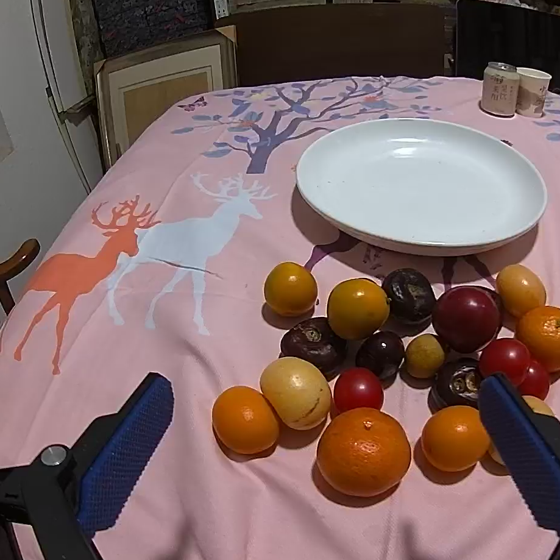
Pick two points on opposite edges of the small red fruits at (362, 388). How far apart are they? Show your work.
Actual span ≈ 2.8 cm
Opposite edges: (333, 391), (382, 386)
Apparent span = √((382 − 333)² + (391 − 386)²) = 49 px
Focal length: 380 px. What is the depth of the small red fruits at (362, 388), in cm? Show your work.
Depth = focal length × actual span / apparent span = 380 × 2.8 / 49 = 21.7 cm
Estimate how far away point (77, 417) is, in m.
0.20
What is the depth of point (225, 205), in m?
0.38
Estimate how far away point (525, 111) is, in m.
0.57
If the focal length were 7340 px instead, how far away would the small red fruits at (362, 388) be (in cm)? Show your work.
Depth = focal length × actual span / apparent span = 7340 × 2.8 / 49 = 419.4 cm
